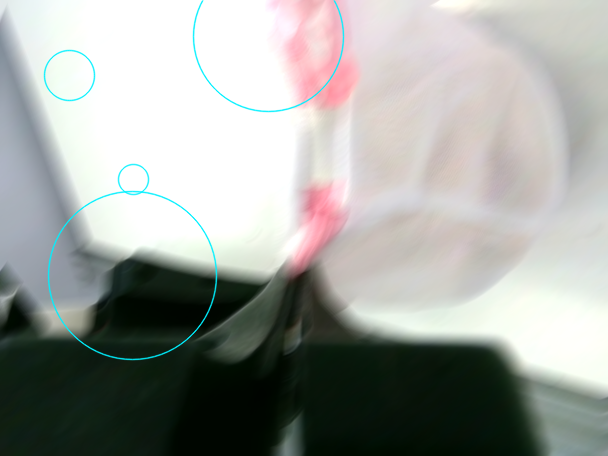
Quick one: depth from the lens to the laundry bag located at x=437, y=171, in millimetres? approximately 155 mm
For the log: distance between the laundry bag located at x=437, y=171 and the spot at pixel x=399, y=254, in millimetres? approximately 39 mm
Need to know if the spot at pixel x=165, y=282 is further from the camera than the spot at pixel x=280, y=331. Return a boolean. true
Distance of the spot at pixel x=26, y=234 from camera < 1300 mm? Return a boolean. true
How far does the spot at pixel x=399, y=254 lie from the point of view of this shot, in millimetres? approximately 166 mm
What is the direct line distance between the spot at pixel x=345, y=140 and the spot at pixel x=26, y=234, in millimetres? approximately 671 mm
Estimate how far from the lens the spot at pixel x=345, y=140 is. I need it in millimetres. approximately 124 mm
